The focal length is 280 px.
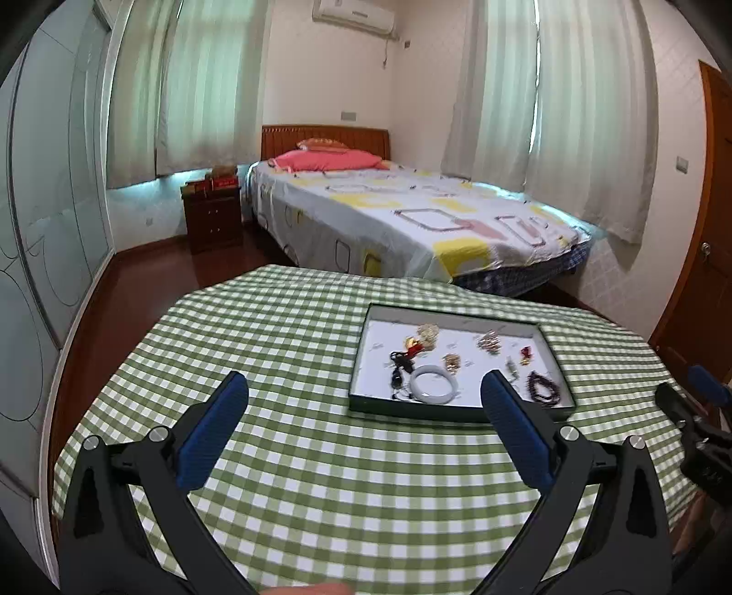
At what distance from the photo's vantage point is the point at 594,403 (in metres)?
0.329

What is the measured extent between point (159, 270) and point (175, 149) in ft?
3.126

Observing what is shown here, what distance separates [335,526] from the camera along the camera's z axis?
0.204m

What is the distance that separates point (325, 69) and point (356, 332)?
2.740 metres

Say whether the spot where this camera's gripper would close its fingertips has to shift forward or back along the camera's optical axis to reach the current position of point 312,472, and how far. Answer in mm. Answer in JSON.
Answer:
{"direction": "forward", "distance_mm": 126}

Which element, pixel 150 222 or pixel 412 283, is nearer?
pixel 412 283

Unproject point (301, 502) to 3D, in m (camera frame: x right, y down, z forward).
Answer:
(-0.064, 0.210, 0.224)

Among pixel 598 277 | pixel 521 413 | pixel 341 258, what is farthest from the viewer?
pixel 598 277

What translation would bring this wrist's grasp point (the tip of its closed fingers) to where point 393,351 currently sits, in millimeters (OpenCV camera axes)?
(45, 52, 300)

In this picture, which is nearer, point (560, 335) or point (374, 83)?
point (560, 335)

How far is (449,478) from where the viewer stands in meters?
0.256

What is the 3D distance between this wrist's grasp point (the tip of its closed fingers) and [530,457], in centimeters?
8.4

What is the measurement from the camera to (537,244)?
1.011 metres

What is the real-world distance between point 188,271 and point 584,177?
8.661 feet

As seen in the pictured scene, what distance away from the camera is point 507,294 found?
0.963 m

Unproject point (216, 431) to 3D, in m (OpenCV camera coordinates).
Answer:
(-0.050, 0.046, 0.077)

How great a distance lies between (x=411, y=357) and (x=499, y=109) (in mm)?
2034

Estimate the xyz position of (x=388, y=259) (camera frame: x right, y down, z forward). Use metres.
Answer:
(0.067, -0.102, 0.793)

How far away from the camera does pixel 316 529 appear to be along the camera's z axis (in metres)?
0.199

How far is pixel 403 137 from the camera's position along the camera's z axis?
2.558 meters

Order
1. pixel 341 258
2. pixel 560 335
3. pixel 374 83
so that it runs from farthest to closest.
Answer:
pixel 374 83 > pixel 341 258 > pixel 560 335

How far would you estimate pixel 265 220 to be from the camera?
1.789 m

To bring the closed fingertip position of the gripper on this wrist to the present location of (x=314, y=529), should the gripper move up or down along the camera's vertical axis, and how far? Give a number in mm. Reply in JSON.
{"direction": "down", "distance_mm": 192}

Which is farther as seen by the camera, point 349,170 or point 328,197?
point 349,170

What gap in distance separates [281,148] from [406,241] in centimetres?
203.7

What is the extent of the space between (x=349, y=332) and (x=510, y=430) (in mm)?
400

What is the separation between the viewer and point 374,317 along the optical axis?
50.3 cm
